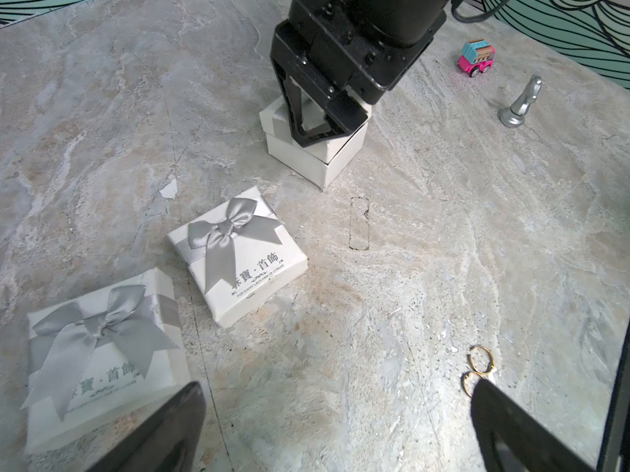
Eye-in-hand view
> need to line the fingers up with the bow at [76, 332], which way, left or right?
Left!
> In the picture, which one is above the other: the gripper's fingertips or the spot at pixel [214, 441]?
The gripper's fingertips appear above the spot at pixel [214, 441] in the picture.
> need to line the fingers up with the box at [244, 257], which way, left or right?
Left!
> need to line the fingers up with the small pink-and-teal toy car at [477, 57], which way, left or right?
Right!
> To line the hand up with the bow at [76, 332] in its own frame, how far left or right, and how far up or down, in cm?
Shift 15.4 centimetres left and 3.3 centimetres down.
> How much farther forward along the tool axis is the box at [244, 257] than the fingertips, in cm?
Close to 10.5 centimetres.
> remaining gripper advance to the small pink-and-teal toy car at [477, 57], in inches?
Around 14.2 inches forward.
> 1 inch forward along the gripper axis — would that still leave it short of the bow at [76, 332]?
Yes.
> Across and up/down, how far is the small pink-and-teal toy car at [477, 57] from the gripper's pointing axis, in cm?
Shift 18.6 centimetres right and 12.0 centimetres up.
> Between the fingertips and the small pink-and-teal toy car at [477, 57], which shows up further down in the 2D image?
In the 2D image, the fingertips appear further down.
